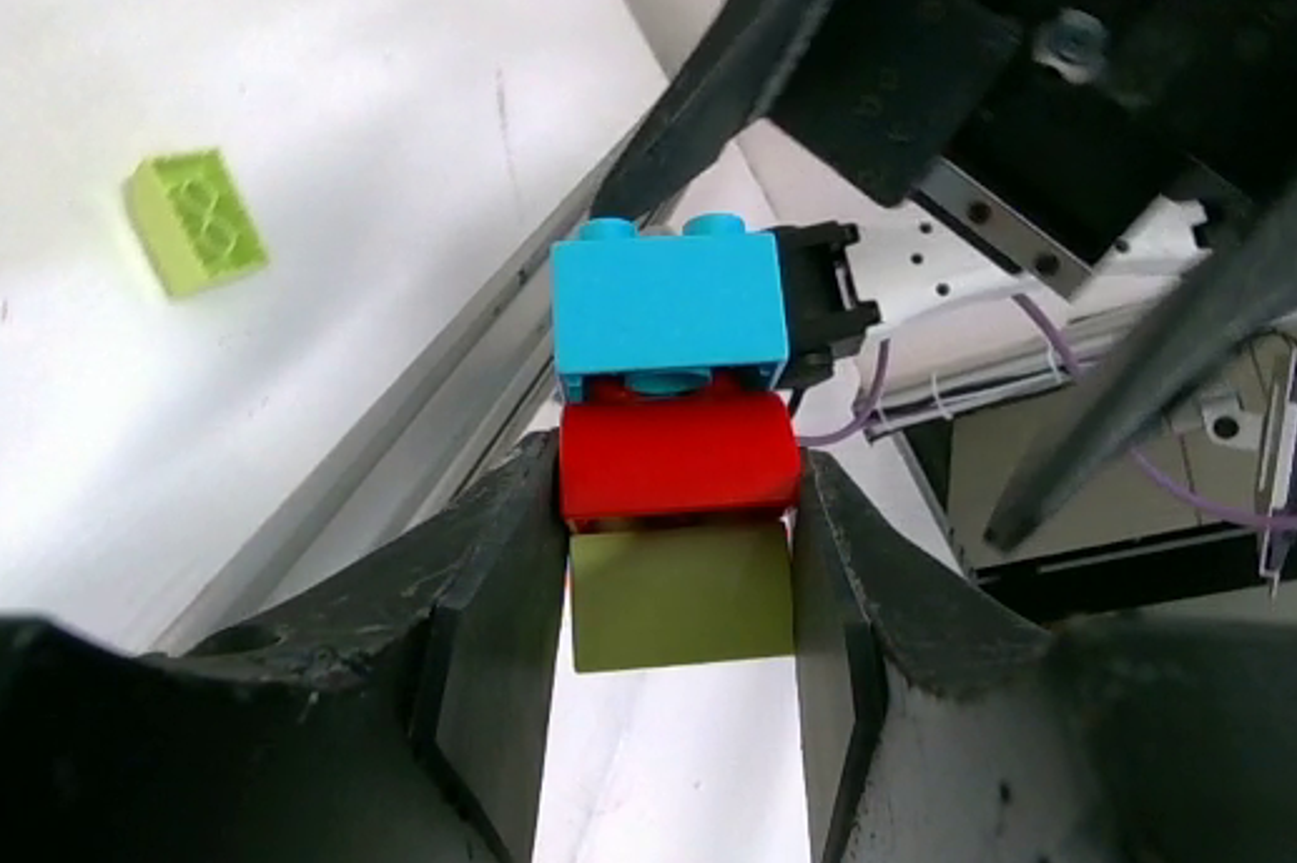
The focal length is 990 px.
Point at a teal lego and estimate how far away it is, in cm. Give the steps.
Pixel: (661, 314)
Endpoints: (555, 311), (781, 299)
Apparent size = sqrt((781 - 555)^2 + (311 - 299)^2) = 226 px
Physical size ≈ 3.1 cm
Depth = focal length * physical size / apparent size = 990 * 3.1 / 226 = 13.6 cm
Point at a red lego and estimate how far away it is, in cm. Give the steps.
Pixel: (701, 457)
Endpoints: (561, 460), (794, 440)
Apparent size = sqrt((794 - 561)^2 + (460 - 440)^2) = 234 px
Physical size ≈ 3.2 cm
Depth = focal length * physical size / apparent size = 990 * 3.2 / 234 = 13.5 cm
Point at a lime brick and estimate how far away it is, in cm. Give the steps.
Pixel: (186, 209)
Endpoints: (161, 156), (221, 283)
Apparent size = sqrt((221 - 161)^2 + (283 - 156)^2) = 140 px
Physical size ≈ 4.9 cm
Depth = focal length * physical size / apparent size = 990 * 4.9 / 140 = 34.6 cm
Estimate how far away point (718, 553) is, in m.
0.141
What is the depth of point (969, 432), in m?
4.341
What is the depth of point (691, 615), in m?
0.141
